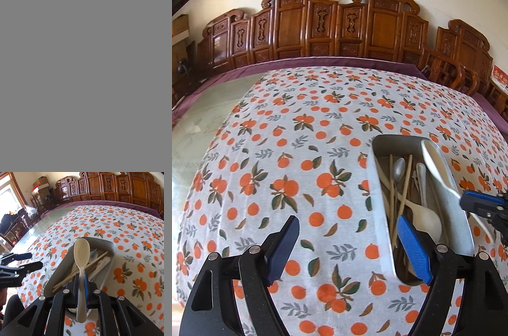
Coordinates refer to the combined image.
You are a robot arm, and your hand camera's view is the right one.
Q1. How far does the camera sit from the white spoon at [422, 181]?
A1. 23.8 cm.

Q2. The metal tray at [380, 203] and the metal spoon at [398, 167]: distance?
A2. 8.6 cm.

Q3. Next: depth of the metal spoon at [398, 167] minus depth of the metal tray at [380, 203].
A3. 5.9 cm.

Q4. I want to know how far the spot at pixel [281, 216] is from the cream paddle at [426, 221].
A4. 20.0 cm.

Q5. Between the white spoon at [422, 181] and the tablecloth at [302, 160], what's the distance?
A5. 20.5 cm.

